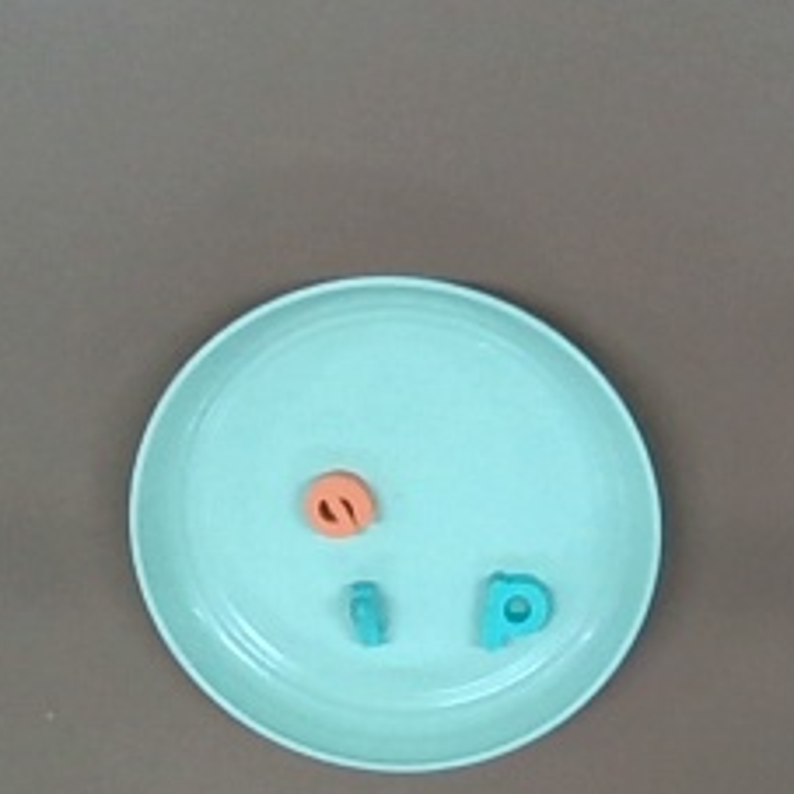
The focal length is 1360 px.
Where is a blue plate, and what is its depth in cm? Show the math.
Location: (505, 557)
Endpoints: (131, 524), (659, 524)
Apparent size = 659 - 131 = 528 px
Real size ~ 19.8 cm
Depth = focal length * real size / apparent size = 1360 * 19.8 / 528 = 51.0 cm
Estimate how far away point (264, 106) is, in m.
0.479
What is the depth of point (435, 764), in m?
0.536
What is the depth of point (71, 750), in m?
0.569
